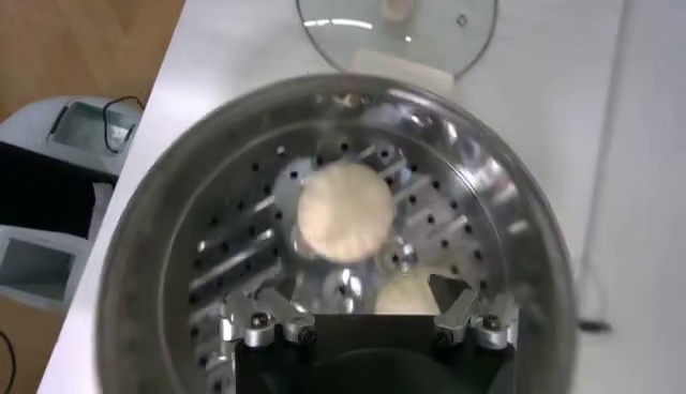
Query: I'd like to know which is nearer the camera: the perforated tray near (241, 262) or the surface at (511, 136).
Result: The perforated tray near (241, 262), it seems.
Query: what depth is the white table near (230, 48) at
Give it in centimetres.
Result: The camera is 48 centimetres from the white table near (230, 48).
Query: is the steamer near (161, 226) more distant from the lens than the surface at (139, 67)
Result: no
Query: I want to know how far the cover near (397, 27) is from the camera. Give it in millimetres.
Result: 489 millimetres or so.
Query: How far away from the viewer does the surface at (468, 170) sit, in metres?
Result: Close to 0.29 metres.
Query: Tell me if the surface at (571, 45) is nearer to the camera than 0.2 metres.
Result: no
